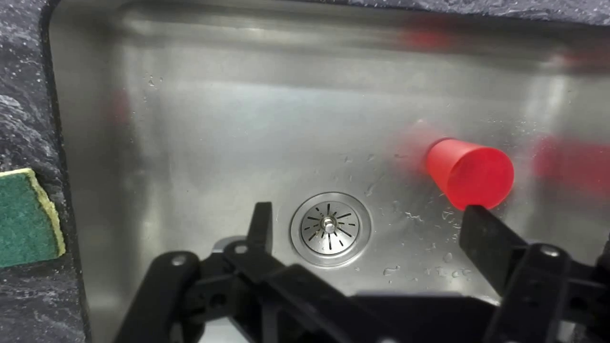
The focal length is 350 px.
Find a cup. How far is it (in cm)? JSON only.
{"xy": [469, 173], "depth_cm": 41.1}
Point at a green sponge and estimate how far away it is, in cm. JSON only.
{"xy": [26, 224], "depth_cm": 31.2}
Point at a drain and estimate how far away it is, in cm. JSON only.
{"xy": [329, 228], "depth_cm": 50.6}
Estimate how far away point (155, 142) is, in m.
0.445
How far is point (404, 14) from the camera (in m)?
0.275
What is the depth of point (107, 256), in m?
0.418
